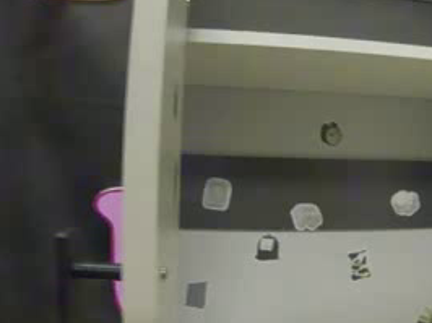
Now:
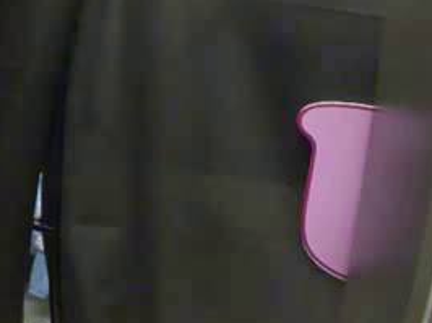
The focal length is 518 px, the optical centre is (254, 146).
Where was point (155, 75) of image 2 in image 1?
out of view
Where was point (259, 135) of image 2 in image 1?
[64, 219]
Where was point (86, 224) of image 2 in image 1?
out of view
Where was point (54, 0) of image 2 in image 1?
out of view
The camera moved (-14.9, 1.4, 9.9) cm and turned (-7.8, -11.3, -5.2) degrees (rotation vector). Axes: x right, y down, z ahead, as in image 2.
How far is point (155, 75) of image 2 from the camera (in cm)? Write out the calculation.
In image 1: out of view, so can't triangulate
Estimated depth: about 67.9 cm
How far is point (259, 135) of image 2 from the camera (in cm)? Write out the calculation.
In image 1: (64, 219)
Lens distortion: too large to triangulate
Estimated depth: about 71.4 cm
